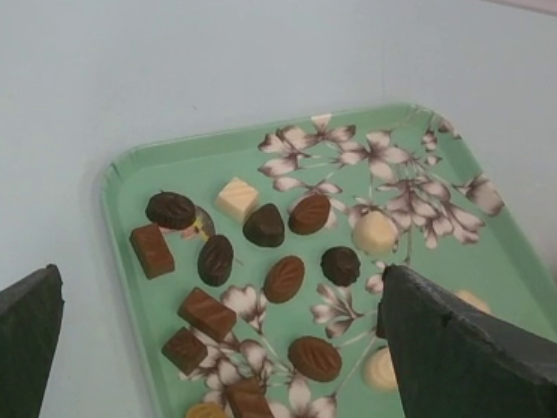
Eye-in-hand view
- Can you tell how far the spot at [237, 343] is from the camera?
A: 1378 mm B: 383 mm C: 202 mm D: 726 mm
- B
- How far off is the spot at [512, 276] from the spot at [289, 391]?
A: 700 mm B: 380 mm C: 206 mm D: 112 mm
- C
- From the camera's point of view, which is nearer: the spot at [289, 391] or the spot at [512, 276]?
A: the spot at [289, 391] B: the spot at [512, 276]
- A
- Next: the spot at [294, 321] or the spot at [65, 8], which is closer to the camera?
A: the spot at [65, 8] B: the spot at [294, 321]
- B
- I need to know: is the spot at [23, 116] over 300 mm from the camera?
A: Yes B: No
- A
